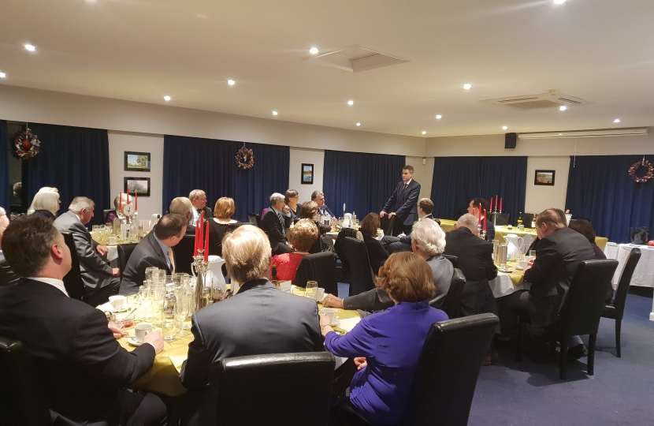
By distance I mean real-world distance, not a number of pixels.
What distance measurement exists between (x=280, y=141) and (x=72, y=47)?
5.91m

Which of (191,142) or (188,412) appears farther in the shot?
(191,142)

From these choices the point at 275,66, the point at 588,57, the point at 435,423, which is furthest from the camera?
the point at 275,66

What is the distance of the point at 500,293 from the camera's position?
414 cm

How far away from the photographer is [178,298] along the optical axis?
244 cm

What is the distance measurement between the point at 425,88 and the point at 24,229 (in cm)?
511

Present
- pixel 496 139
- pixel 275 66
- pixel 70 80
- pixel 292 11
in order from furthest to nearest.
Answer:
pixel 496 139, pixel 70 80, pixel 275 66, pixel 292 11

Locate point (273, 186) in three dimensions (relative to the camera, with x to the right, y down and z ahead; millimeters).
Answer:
(-1290, -640, 10227)

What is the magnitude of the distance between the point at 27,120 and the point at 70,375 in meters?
6.94

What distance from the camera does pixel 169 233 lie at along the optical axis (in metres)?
3.09

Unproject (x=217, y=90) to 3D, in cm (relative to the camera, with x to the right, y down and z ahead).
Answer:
(-168, -187, 643)

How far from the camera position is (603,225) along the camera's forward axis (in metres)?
9.47

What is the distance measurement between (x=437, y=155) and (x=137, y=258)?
431 inches

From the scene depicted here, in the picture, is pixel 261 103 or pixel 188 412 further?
pixel 261 103

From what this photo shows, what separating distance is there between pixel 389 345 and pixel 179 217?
1.98 metres

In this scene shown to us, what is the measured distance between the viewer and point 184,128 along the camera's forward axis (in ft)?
28.2

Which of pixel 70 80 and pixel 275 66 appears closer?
pixel 275 66

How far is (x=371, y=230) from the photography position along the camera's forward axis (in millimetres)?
4723

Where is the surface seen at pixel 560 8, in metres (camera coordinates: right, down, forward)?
(1.64, -1.44, 2.96)

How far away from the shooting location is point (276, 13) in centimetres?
327

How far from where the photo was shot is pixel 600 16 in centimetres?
308

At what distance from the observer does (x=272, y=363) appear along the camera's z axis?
1.40 meters

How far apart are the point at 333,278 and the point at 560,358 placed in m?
2.21
